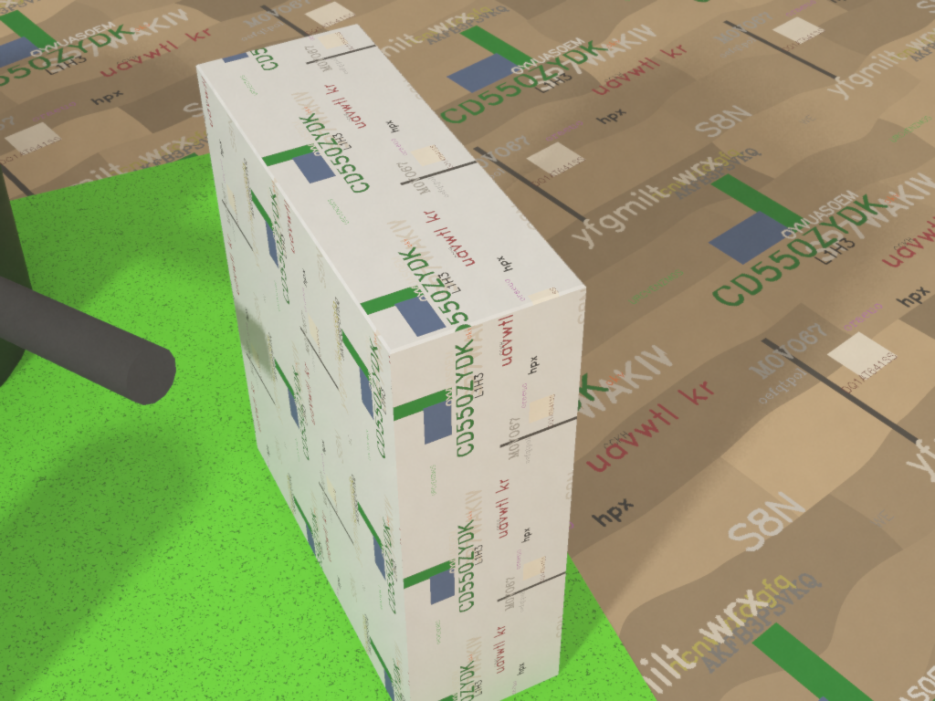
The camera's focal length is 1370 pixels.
Of the box at (401, 361) and point (63, 643), the camera is farther from point (63, 643).
Between point (186, 363) and point (311, 474), the one closer to the camera is point (311, 474).
The estimated depth of point (572, 157) from the camera is 31.8 in.
The real-world distance between point (583, 678) and the box at (401, 361) is approximately 8.4 in.
From the viewpoint of this photo, point (110, 612) is 22.5 in away.
Relative to the camera, point (327, 557) sits at a depth of 22.4 in.
